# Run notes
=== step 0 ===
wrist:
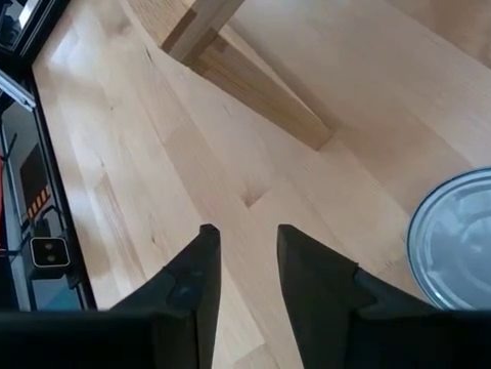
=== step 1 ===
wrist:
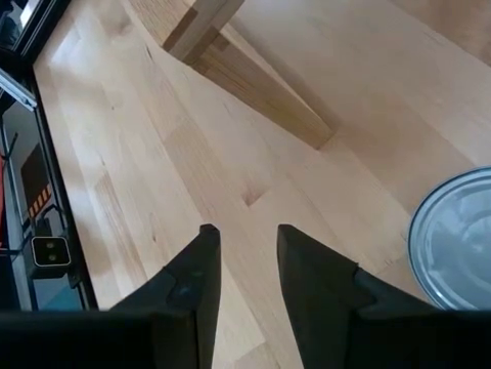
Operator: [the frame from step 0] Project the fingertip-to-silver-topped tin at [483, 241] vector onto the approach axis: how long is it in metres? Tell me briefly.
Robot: The silver-topped tin at [483, 241] is 0.052 m ahead.
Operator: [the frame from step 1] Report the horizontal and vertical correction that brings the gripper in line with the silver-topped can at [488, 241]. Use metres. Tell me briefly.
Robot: Jog 0.126 m right and 0.030 m down.
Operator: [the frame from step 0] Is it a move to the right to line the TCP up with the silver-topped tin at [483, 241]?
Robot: Yep.
